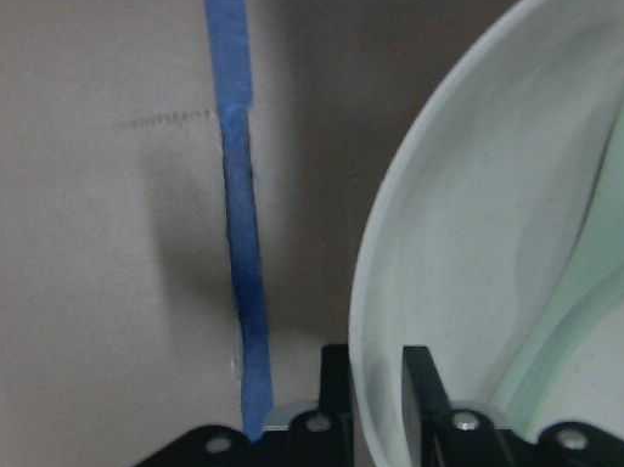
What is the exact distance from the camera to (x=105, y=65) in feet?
0.493

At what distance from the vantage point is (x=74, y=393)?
174mm

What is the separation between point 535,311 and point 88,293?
0.430 ft

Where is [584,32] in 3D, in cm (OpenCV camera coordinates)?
(6.6, -4.9, 13.6)

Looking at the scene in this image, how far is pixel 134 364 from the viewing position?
173mm

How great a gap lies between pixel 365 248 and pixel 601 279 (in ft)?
0.257

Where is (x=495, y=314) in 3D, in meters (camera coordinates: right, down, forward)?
(0.054, 0.024, 0.166)

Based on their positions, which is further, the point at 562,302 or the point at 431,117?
the point at 562,302

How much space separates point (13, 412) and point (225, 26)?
0.129 metres

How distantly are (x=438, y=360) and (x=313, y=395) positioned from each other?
0.041 metres

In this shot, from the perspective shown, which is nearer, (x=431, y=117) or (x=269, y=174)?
(x=431, y=117)

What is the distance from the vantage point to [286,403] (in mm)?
124

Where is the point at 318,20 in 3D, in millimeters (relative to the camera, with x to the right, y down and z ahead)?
(2, -56, 151)

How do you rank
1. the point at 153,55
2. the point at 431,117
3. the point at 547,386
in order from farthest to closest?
the point at 547,386, the point at 153,55, the point at 431,117

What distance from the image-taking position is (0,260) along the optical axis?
161 mm

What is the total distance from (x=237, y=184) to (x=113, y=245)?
3.9 centimetres

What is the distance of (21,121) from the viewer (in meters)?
0.152

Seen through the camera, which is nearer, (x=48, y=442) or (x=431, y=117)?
(x=431, y=117)

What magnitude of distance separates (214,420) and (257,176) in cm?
7.9

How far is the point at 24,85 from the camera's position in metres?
0.150

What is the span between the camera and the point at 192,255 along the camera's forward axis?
165 millimetres

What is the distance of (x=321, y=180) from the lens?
0.530ft

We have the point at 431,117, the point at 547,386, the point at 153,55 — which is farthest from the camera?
the point at 547,386
